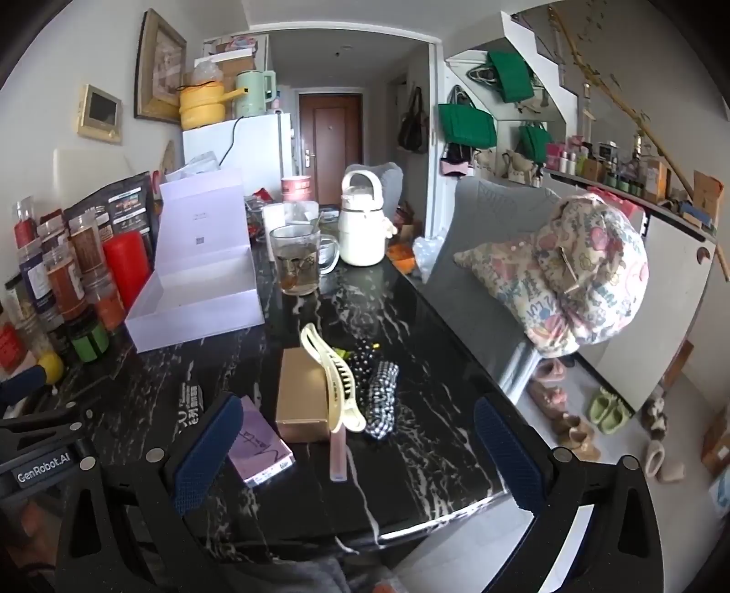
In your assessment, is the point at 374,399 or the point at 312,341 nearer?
the point at 374,399

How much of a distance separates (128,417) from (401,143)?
2.560 m

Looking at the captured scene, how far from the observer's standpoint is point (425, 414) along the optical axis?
0.875 ft

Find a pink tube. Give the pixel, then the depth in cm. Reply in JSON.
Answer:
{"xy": [337, 452], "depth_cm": 22.0}

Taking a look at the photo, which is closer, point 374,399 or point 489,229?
point 374,399

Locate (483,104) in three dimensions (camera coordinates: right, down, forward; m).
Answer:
(1.020, -1.690, 1.671)

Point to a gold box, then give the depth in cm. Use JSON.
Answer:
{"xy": [303, 397], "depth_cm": 24.2}

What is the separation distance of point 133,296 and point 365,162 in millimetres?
3866

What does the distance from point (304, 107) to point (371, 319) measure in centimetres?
405.4

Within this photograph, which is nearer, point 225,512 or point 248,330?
point 225,512

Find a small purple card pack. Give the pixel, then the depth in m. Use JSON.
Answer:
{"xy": [259, 449], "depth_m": 0.213}

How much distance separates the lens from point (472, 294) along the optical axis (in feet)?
1.859

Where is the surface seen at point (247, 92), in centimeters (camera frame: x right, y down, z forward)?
(-45.8, -89.8, 82.5)

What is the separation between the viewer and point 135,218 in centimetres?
46.5

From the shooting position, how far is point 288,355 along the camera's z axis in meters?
0.291

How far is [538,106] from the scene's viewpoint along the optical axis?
1.658m

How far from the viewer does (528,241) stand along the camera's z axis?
41.0 centimetres

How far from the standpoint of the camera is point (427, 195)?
2043 mm

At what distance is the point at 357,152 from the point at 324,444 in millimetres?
4235

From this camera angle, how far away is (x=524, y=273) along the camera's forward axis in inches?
14.84

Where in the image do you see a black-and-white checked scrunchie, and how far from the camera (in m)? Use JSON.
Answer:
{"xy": [383, 399], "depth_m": 0.250}
